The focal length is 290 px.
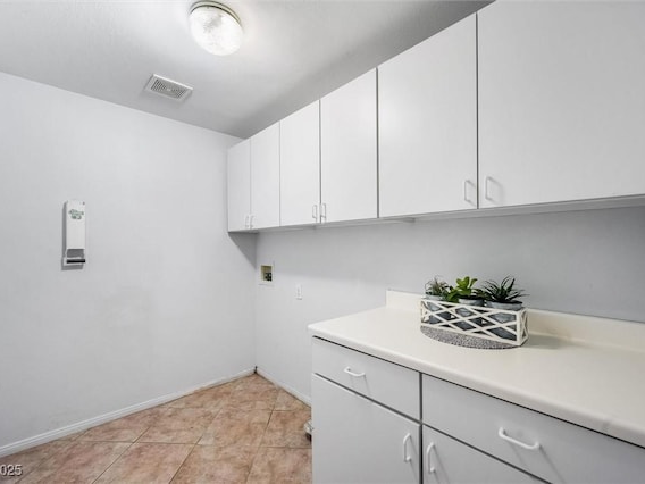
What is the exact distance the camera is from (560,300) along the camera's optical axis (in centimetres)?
121

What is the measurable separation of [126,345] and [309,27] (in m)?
2.48

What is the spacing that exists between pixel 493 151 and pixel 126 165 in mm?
2442

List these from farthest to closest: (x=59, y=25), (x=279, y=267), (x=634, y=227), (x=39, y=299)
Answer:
1. (x=279, y=267)
2. (x=39, y=299)
3. (x=59, y=25)
4. (x=634, y=227)

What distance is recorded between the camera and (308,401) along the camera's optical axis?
7.53 feet

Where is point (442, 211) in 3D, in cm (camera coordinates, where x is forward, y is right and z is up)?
(122, 51, 13)

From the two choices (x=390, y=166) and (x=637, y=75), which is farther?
(x=390, y=166)

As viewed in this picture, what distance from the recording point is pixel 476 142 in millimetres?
1100

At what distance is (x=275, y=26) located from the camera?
1.40 metres

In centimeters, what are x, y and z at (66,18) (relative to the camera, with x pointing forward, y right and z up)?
(135, -121, 106)

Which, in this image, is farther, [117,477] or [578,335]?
[117,477]

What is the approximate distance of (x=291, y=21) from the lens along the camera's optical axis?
1366mm

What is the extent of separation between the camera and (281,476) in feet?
5.26

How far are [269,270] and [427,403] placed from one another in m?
2.02

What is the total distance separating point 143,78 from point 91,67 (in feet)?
0.88

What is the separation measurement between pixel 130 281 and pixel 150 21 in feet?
5.71

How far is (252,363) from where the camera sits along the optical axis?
9.49 ft

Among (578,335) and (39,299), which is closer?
(578,335)

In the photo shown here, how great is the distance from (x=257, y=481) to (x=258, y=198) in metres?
1.80

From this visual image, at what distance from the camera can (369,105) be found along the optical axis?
4.73 ft

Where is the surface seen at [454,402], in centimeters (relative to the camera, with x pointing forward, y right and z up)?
(90, 42, -50)

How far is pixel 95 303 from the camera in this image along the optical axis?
208cm

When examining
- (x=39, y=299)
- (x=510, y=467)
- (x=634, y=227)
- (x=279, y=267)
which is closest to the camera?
(x=510, y=467)
